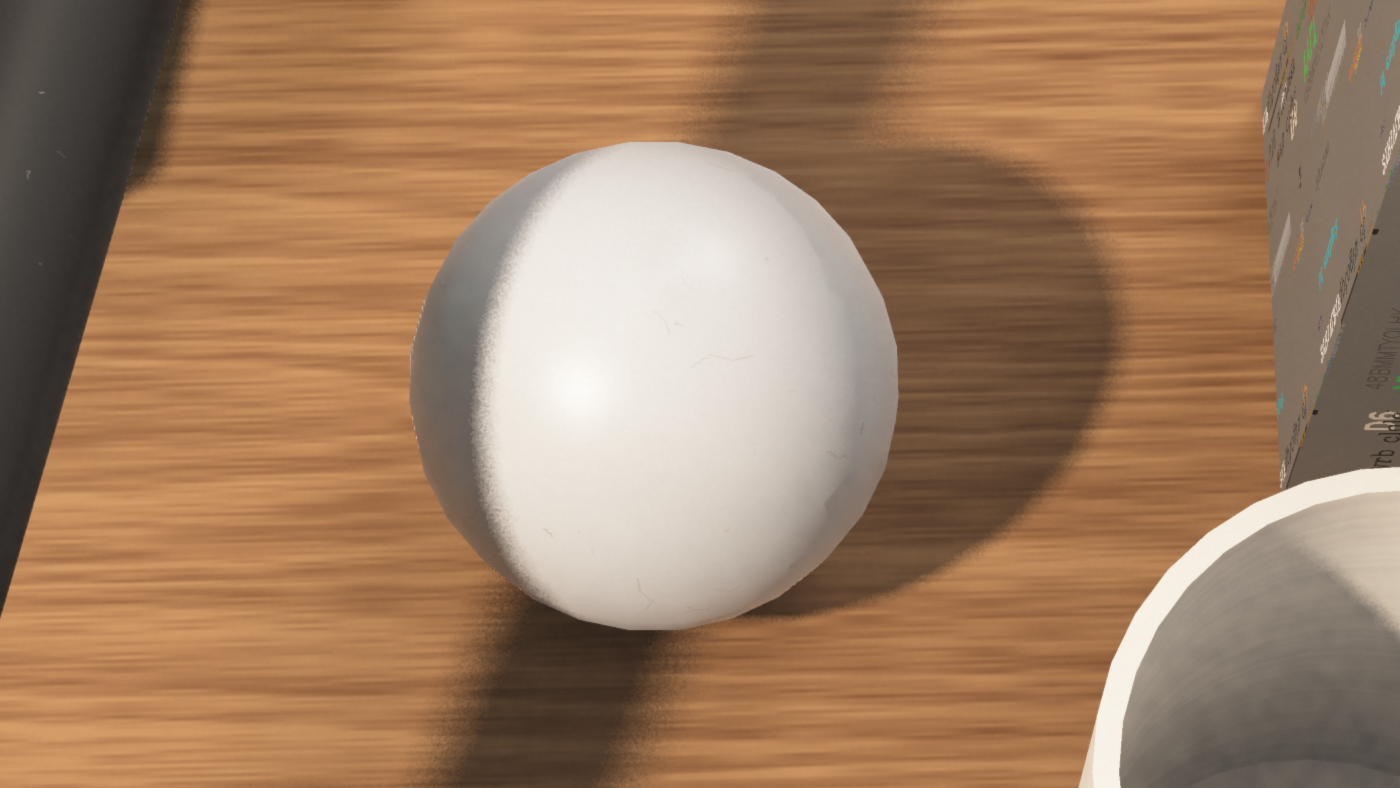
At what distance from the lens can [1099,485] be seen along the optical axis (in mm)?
624

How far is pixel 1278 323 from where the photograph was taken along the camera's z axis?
627 millimetres

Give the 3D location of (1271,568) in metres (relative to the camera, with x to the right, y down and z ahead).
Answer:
(0.069, 0.021, 0.527)

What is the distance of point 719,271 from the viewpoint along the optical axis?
1.853ft

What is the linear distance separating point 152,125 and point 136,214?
1.5 centimetres

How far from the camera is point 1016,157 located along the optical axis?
645 millimetres

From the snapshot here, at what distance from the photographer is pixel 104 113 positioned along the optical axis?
50.2cm

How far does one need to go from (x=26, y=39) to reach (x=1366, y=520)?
16.8cm

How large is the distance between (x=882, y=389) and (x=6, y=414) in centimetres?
13.5

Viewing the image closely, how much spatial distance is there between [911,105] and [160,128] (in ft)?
0.367

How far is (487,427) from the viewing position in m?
0.569

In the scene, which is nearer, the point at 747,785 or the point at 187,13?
the point at 747,785

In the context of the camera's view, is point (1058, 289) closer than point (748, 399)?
No

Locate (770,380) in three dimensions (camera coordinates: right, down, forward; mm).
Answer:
(9, -2, 564)

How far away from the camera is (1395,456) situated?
0.605 meters

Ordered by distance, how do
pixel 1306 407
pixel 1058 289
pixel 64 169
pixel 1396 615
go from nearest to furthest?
pixel 64 169, pixel 1396 615, pixel 1306 407, pixel 1058 289

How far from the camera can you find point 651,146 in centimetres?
58.5
